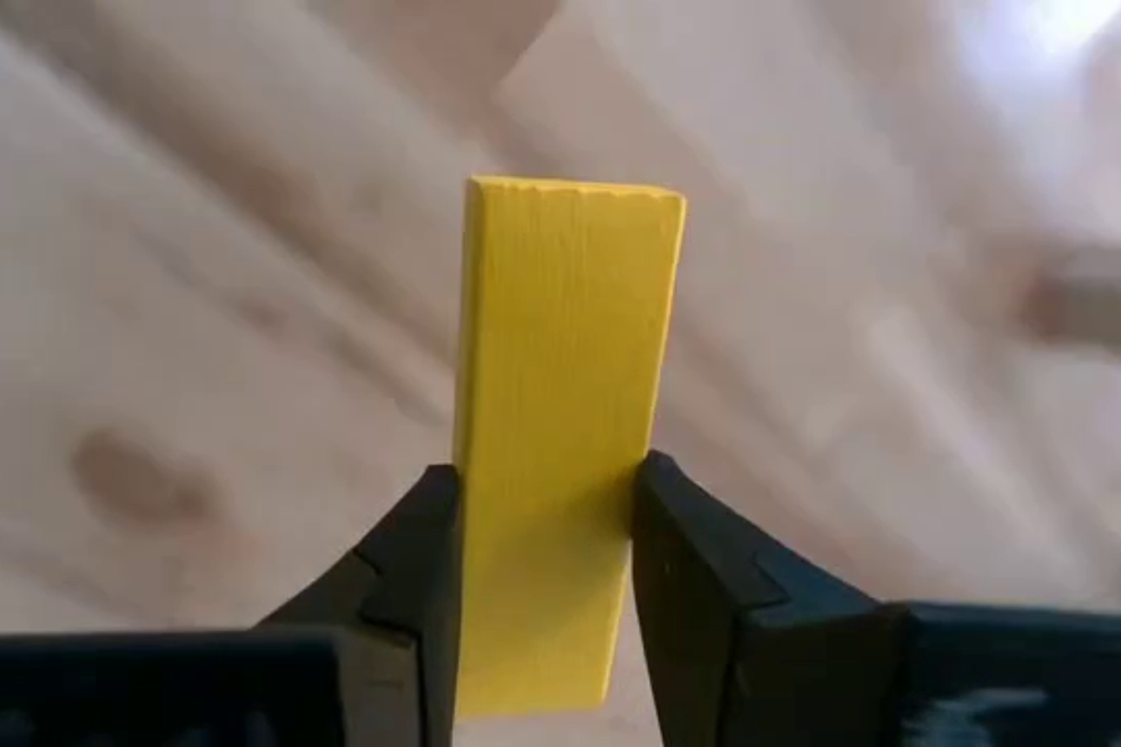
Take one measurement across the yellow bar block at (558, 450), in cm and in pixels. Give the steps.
Real span ≈ 2.7 cm
Edges: (455, 444), (642, 455)
Span in the image = √((642 - 455)² + (455 - 444)²) = 187 px
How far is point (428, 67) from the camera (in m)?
0.148
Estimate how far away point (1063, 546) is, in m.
0.270
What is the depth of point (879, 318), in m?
0.208
